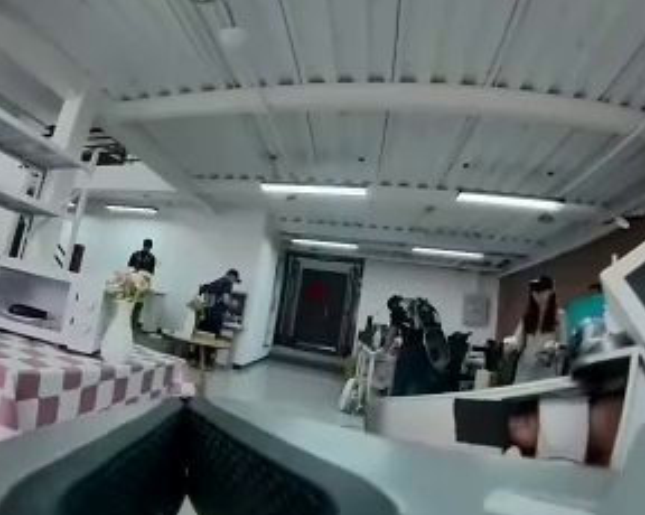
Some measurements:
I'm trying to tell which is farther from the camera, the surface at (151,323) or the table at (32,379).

the surface at (151,323)

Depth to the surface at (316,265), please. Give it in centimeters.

approximately 620.0cm

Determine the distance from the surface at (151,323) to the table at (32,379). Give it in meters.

approximately 5.229m

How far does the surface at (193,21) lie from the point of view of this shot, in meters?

approximately 1.961m

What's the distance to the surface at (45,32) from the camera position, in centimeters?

approximately 177.5cm

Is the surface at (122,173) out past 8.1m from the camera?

no

